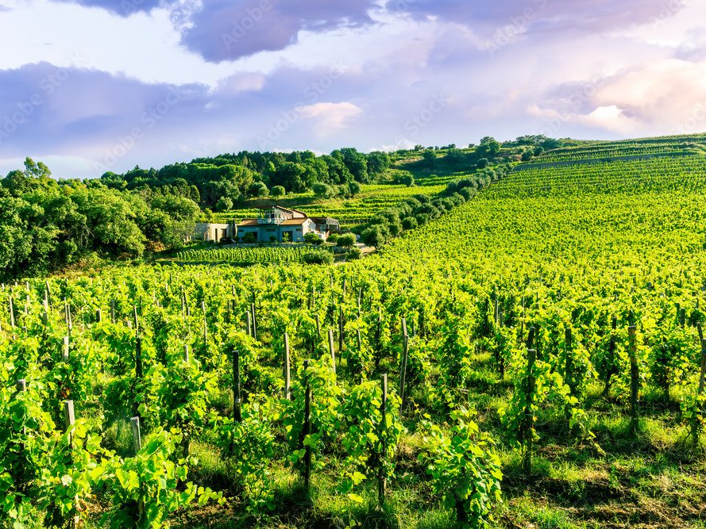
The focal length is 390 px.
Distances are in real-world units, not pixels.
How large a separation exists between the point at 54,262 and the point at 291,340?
33862mm

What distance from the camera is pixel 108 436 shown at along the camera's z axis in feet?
21.6

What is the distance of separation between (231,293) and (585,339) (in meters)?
11.9

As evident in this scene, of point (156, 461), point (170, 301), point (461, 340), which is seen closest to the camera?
point (156, 461)

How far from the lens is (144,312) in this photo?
11778 millimetres

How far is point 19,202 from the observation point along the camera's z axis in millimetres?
31932

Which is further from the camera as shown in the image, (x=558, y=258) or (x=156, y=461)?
(x=558, y=258)

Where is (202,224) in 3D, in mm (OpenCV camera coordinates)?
(-21698, -5830, 56594)

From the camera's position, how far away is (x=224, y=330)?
408 inches

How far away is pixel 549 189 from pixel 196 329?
238 ft

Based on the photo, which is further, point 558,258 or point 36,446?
point 558,258

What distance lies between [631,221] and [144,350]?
5220cm

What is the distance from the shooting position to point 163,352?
8.34 m

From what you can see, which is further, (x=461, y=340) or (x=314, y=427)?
(x=461, y=340)

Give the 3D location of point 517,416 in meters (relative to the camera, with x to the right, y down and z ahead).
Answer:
(2.55, 2.37, 6.15)

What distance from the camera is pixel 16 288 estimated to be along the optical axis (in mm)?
16892

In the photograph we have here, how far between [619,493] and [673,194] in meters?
66.7

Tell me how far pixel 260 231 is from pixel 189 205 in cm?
1055

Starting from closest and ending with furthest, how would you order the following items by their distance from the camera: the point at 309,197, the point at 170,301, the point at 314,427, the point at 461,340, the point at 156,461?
the point at 156,461 → the point at 314,427 → the point at 461,340 → the point at 170,301 → the point at 309,197

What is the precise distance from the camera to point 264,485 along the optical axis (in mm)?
5130

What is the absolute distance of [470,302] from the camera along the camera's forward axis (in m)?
11.7

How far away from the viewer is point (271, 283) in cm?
1782

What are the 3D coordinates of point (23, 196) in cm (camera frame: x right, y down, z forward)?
(-3075, -636, 3636)
